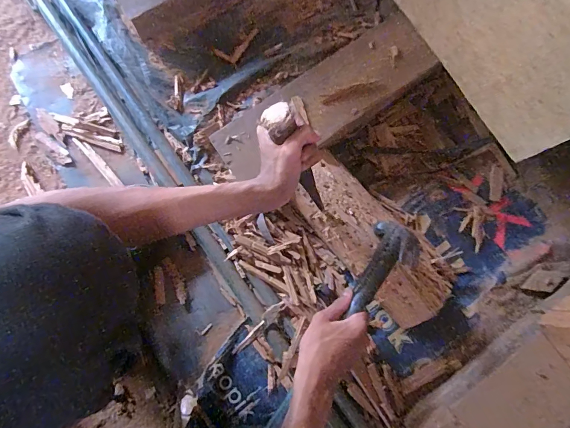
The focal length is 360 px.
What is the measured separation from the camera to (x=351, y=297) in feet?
1.578

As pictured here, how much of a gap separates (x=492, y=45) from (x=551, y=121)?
0.134 m

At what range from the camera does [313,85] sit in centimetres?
58.6

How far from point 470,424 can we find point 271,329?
11.97 inches

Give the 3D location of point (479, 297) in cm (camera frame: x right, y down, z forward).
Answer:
(31.9, 13.7, 59.4)

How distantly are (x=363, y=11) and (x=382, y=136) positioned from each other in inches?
9.85

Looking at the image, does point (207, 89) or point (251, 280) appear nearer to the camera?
point (251, 280)

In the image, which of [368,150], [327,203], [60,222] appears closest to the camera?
[60,222]

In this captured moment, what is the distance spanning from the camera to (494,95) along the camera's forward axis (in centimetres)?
54.2

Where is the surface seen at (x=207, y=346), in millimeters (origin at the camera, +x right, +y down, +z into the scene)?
(-125, 210, 572)

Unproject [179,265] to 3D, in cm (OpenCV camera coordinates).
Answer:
(-17.5, 8.4, 58.8)

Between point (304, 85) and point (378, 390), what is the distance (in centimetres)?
49.5

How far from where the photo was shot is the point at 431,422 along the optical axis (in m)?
0.511

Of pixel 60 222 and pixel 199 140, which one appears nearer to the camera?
pixel 60 222

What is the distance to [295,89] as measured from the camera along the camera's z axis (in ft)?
1.918

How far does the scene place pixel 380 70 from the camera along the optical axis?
1.914 ft

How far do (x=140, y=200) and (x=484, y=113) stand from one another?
538 millimetres

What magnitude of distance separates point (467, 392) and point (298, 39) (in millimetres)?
645

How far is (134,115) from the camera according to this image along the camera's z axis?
2.079 ft

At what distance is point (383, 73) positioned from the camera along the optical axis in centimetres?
58.3

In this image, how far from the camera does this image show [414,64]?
0.588m

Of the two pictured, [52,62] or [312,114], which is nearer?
[312,114]

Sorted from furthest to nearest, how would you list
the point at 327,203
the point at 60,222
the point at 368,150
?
the point at 368,150 → the point at 327,203 → the point at 60,222
